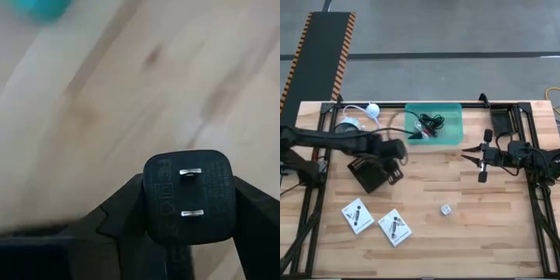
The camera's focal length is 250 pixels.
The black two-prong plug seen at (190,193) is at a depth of 8.4 cm.
